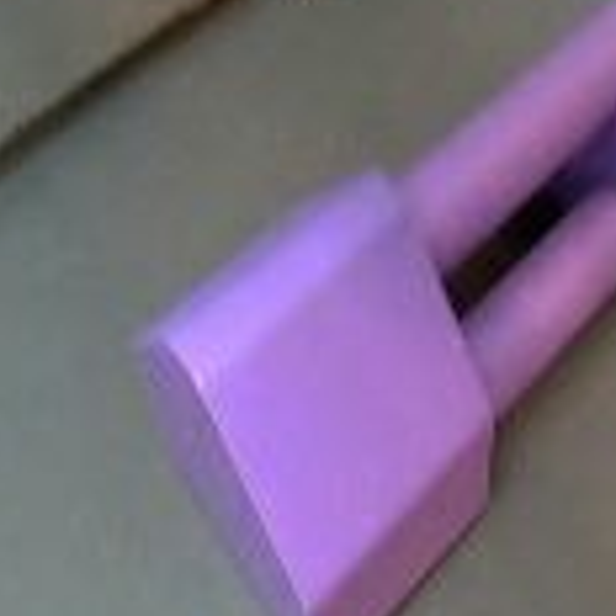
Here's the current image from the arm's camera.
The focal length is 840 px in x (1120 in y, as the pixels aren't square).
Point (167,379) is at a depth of 142 mm.
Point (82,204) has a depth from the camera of 216 mm.
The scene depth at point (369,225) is 134 mm.
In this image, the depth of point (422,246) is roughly 136 mm.
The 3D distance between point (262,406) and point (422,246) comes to 33 mm.
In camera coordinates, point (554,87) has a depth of 154 mm.
